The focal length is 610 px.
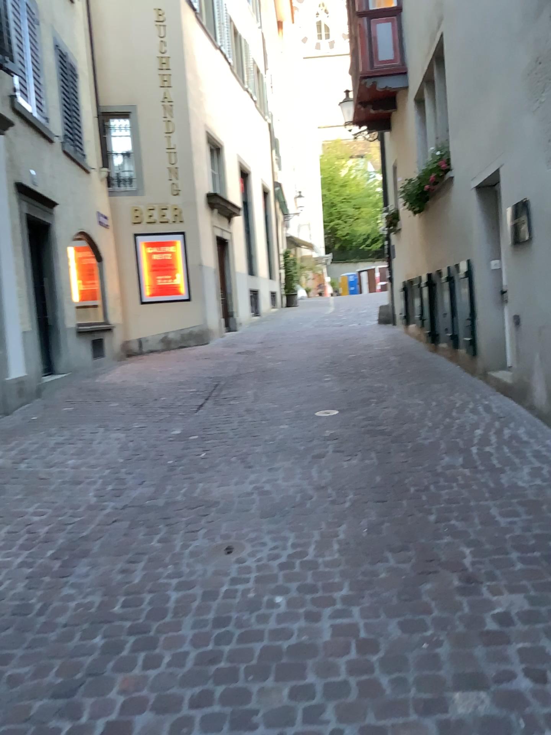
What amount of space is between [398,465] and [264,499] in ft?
3.07

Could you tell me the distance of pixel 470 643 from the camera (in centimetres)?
204

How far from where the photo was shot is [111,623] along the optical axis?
239cm

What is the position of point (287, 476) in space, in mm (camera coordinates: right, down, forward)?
(82, 756, 3928)

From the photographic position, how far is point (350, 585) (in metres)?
2.48

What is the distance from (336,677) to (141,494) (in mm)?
2158

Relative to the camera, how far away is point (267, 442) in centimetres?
475

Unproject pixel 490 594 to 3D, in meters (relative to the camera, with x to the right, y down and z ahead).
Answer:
(0.83, 0.90, 2.32)

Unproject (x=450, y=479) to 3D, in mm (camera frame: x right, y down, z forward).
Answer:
(1031, 701, 3559)

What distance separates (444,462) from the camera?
3861 millimetres

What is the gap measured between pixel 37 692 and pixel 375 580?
1314mm

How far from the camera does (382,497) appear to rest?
11.2ft

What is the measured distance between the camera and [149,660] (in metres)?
2.13

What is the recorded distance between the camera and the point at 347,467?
13.0 ft

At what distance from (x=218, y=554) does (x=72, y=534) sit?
91 centimetres

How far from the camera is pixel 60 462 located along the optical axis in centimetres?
448

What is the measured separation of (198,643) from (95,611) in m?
0.55
